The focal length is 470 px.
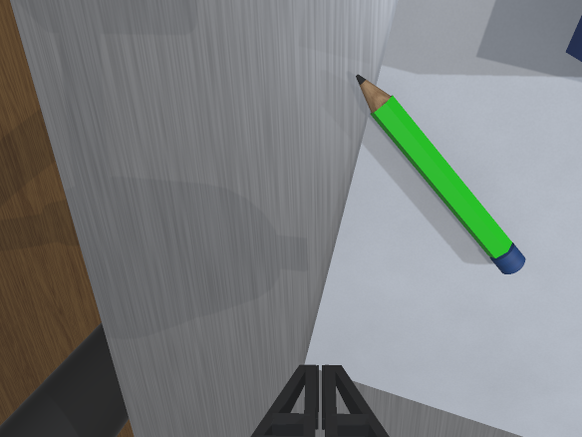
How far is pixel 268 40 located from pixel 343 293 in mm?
112

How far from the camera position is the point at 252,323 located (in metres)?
0.239

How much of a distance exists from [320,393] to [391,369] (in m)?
0.045

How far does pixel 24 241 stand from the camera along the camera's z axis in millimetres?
1353

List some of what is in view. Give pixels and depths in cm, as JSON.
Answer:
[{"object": "pencil", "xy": [441, 178], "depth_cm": 16.6}]

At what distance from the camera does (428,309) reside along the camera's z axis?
204 millimetres

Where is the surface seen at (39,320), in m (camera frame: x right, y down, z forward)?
(-0.777, 0.317, 1.495)

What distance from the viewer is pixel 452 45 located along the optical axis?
15.4 centimetres

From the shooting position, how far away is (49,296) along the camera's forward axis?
1431 millimetres

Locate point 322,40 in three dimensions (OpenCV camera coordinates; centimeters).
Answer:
(1.1, -6.4, 16.8)

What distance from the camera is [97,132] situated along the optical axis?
8.37 inches

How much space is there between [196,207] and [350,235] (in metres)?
0.071

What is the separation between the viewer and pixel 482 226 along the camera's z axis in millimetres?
170

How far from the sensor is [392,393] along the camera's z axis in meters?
0.232
